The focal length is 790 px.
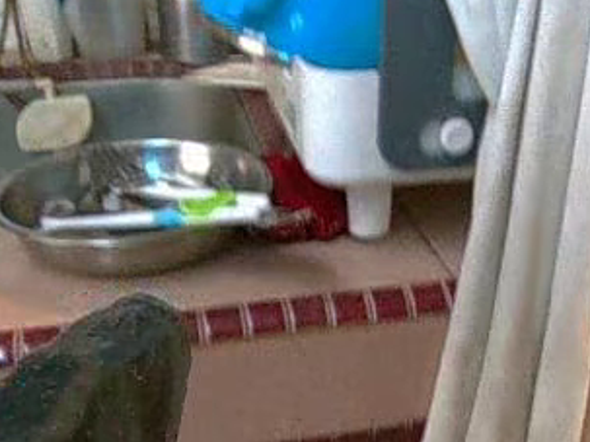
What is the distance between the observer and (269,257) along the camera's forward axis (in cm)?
39.8

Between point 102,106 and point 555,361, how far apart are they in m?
0.55

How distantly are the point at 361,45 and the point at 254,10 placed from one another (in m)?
0.06

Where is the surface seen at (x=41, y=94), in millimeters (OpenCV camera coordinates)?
(-233, -116, 762)

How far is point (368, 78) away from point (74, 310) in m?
0.17

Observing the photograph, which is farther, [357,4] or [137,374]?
[357,4]

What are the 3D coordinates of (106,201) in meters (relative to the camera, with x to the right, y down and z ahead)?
(-0.102, -0.010, 0.441)

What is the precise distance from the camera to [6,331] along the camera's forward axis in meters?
0.35

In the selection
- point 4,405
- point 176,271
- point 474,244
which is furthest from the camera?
point 176,271

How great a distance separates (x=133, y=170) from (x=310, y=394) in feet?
0.56

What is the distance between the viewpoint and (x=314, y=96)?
0.37 metres

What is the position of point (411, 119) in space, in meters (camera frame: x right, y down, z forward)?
(0.053, -0.045, 0.354)

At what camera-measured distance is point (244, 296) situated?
36.6 cm

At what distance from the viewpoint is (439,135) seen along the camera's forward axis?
35.8cm

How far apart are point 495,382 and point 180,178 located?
0.661ft

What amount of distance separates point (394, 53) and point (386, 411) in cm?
16.9

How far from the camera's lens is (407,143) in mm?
359

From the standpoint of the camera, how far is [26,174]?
0.45 metres

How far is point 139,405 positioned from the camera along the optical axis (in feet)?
0.27

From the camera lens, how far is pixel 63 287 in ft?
1.27

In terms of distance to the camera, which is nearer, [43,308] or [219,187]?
[43,308]

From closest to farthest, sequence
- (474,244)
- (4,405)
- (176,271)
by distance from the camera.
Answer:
1. (4,405)
2. (474,244)
3. (176,271)
